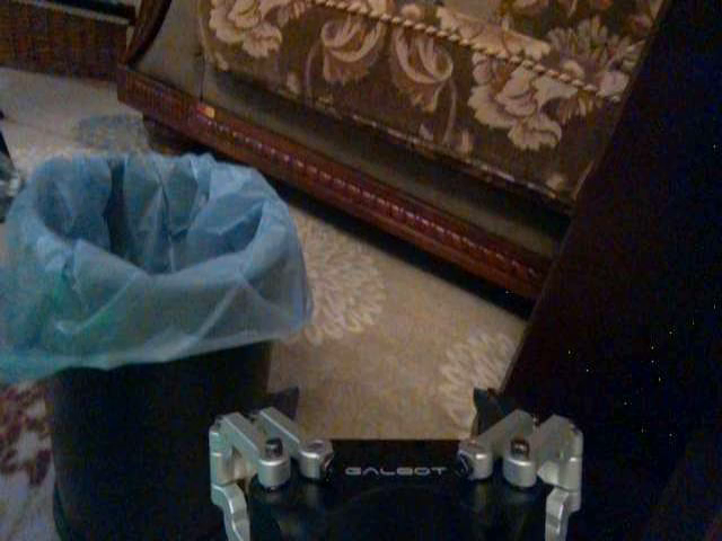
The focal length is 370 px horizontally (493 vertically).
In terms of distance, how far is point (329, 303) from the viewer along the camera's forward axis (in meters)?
0.81

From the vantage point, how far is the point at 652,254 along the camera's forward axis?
0.46 m

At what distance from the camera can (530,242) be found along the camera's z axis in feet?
2.84

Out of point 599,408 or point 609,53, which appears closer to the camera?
point 599,408

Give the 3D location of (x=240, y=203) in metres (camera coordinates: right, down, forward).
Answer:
(-0.136, -0.062, 0.402)

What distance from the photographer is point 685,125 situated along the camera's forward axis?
413mm

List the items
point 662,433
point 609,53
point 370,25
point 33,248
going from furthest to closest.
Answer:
point 609,53 → point 370,25 → point 662,433 → point 33,248

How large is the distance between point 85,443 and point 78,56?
1464 mm

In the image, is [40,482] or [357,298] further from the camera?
[357,298]

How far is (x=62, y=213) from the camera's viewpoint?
0.32 meters

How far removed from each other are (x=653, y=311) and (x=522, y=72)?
415 millimetres

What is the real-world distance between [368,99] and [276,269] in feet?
1.75

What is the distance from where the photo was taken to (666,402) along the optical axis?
1.604 feet

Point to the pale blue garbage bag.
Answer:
[148, 265]

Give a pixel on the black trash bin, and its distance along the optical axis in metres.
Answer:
[148,440], 0.334 metres

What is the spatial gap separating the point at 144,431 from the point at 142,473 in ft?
0.13

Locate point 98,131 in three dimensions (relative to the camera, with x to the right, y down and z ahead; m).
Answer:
(-0.797, -0.330, 1.085)

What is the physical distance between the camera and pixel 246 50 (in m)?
0.83

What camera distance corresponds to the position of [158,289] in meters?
0.28
